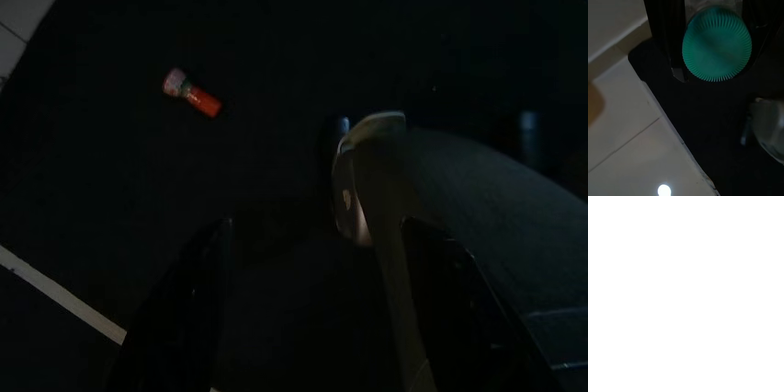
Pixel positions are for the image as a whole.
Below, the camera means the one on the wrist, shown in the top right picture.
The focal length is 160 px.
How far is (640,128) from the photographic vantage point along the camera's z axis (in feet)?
1.820

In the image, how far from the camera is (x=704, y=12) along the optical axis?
2.50 inches

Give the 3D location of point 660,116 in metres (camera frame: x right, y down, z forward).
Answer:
(-0.086, 0.062, 0.543)

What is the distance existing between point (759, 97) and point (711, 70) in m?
0.441

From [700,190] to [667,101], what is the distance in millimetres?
284

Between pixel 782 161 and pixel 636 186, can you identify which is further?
pixel 636 186

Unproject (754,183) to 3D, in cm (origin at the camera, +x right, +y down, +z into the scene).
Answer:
(18.3, 22.9, 41.8)

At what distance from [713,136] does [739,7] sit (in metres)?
0.442

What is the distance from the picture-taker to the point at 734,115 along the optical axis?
47.6 cm

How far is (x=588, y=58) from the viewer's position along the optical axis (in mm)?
557

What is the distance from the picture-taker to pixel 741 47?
0.070 meters

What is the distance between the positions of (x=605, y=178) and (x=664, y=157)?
0.731 feet

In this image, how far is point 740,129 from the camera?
460 mm

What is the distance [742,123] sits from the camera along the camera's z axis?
1.517ft

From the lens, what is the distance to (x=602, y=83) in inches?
24.85

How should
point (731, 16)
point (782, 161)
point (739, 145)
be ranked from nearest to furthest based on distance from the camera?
point (731, 16)
point (782, 161)
point (739, 145)

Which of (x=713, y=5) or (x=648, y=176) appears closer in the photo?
(x=713, y=5)

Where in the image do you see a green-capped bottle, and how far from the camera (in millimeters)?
(717, 43), 68 millimeters
